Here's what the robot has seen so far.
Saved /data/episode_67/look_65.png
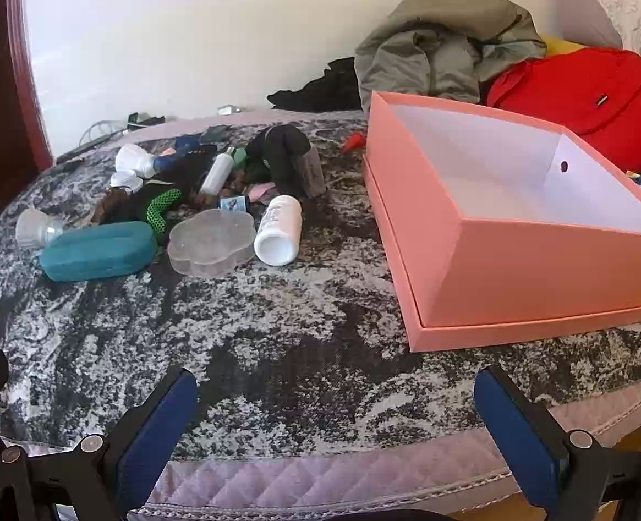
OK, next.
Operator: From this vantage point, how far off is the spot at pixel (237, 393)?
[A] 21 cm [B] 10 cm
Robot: [A] 21 cm
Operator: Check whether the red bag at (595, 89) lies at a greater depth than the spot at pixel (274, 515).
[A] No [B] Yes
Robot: [B] Yes
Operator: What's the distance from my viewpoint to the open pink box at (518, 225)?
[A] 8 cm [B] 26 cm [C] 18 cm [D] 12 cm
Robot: [C] 18 cm
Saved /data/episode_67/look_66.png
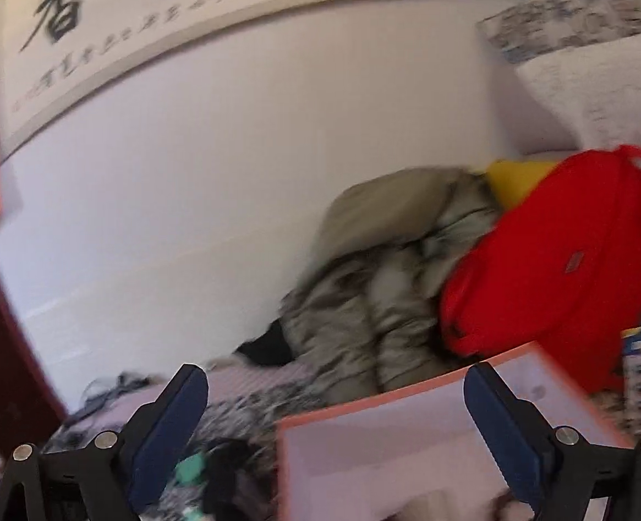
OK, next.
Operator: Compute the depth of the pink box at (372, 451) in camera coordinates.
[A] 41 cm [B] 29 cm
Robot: [A] 41 cm
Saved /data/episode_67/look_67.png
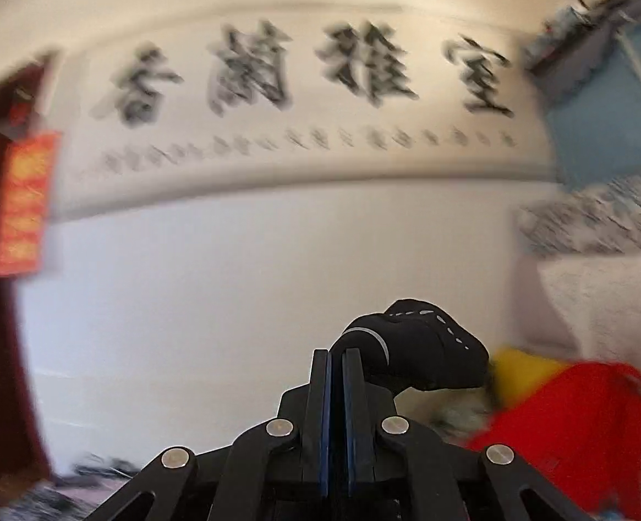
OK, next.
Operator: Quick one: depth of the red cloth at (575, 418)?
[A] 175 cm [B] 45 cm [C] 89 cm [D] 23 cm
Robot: [B] 45 cm
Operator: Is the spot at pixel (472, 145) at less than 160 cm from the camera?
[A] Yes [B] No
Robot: [A] Yes
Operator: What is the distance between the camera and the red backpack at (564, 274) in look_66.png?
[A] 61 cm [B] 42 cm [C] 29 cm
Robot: [B] 42 cm
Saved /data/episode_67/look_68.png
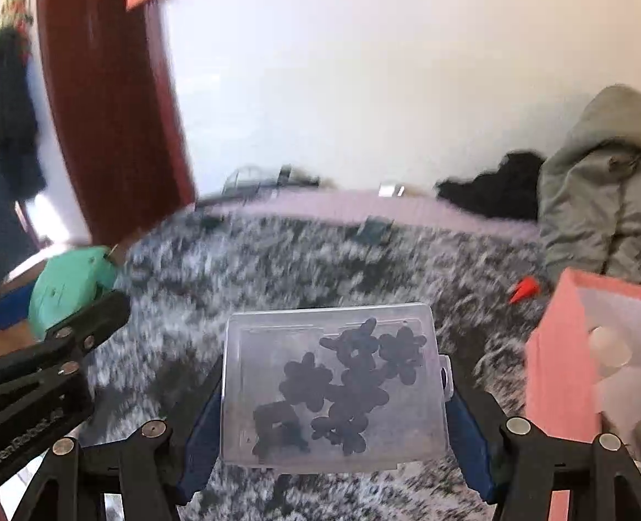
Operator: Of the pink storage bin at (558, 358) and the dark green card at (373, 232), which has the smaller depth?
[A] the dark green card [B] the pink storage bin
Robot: [B] the pink storage bin
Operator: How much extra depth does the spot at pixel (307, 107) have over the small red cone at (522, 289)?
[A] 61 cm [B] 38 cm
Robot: [B] 38 cm
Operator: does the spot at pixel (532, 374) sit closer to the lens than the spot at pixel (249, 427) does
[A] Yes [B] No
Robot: [B] No
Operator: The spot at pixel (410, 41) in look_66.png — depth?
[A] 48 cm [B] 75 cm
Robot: [B] 75 cm
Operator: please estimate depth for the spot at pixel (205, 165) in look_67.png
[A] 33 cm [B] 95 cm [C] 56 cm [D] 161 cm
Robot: [B] 95 cm
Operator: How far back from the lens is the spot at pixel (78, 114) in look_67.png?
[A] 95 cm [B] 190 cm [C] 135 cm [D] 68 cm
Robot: [A] 95 cm
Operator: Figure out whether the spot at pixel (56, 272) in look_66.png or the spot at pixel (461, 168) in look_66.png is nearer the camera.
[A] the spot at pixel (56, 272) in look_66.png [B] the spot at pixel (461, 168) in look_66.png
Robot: [B] the spot at pixel (461, 168) in look_66.png
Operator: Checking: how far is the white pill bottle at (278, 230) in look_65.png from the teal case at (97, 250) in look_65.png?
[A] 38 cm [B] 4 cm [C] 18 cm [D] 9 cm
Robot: [C] 18 cm
